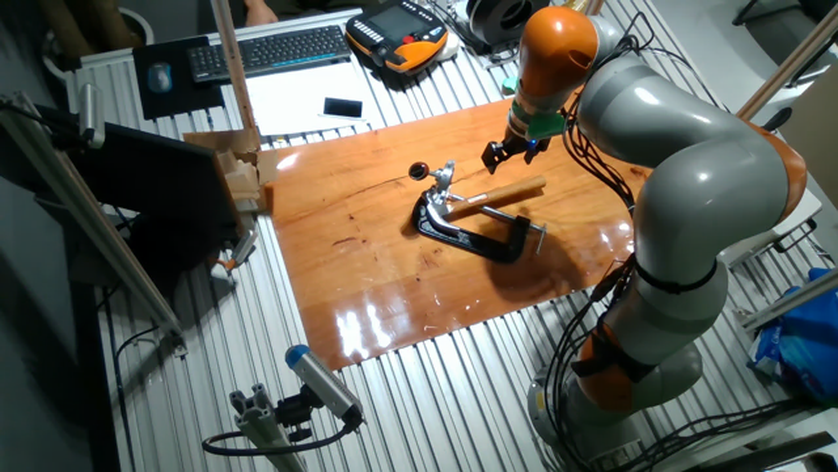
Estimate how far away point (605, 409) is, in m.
0.98
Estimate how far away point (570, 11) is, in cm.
97.2
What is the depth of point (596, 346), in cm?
95.9
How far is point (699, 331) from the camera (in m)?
0.86
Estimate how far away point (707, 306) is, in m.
0.82
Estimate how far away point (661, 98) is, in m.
0.82
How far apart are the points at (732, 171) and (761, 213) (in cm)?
6.2
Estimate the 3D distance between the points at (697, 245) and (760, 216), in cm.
7.8
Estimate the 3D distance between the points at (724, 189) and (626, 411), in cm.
43.6
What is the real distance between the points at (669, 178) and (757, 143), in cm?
12.1
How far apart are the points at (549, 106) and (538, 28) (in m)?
0.16
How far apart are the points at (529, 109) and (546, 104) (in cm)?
4.2
